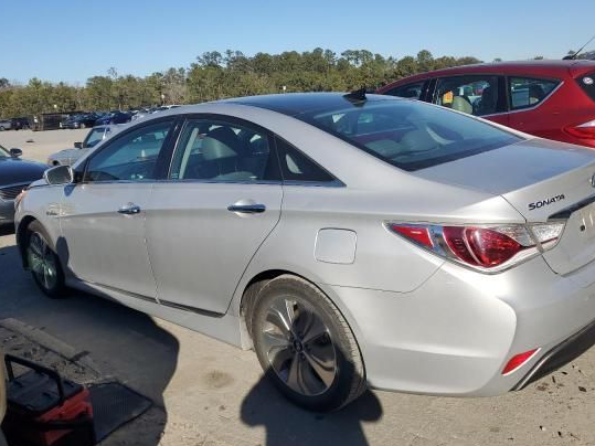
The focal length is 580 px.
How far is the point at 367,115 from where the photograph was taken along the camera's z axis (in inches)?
133

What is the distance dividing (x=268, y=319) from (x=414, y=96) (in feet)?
15.3

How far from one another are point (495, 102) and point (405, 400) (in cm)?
385

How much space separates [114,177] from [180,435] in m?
2.03

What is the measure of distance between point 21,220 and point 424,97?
4483 mm

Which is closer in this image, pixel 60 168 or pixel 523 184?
pixel 523 184

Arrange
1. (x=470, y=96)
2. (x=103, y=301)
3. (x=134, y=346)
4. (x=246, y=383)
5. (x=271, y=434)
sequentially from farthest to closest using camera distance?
(x=470, y=96), (x=103, y=301), (x=134, y=346), (x=246, y=383), (x=271, y=434)

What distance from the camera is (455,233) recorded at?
235 centimetres

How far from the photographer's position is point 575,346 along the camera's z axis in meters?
2.50

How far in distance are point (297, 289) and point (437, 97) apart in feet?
14.7

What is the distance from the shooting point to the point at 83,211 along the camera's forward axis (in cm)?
434

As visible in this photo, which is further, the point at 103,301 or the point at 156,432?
the point at 103,301

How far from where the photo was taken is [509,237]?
232 centimetres

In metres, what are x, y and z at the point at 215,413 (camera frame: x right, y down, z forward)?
(-0.45, 1.05, 3.18)

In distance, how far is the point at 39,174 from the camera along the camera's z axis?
330 inches

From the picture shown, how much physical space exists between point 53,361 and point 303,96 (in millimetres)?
2424

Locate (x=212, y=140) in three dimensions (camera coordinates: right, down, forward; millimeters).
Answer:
(-524, -507, 3612)

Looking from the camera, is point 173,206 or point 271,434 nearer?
point 271,434

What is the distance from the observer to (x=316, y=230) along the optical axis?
2757mm

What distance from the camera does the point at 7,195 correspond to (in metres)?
7.81

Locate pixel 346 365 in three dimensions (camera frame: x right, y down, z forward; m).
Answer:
(0.23, 0.68, 2.74)

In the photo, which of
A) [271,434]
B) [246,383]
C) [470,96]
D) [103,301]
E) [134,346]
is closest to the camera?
[271,434]

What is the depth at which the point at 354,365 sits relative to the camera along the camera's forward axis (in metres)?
2.72
